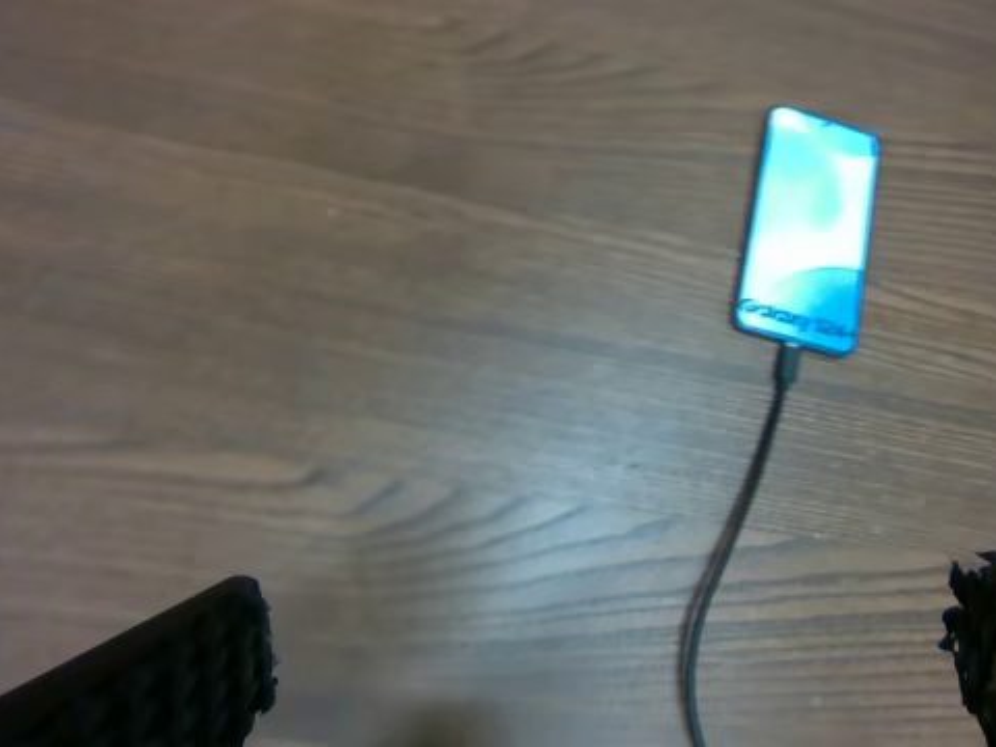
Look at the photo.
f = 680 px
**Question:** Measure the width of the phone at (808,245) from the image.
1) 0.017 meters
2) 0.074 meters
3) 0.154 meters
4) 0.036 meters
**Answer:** 2

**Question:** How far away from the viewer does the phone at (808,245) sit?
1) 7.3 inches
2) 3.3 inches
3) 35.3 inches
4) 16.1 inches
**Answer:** 4

